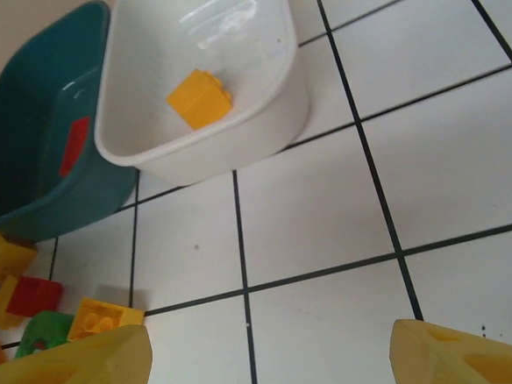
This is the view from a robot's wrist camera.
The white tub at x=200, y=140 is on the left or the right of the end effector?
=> Left.
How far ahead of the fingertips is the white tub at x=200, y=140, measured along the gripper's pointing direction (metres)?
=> Around 0.148 metres.
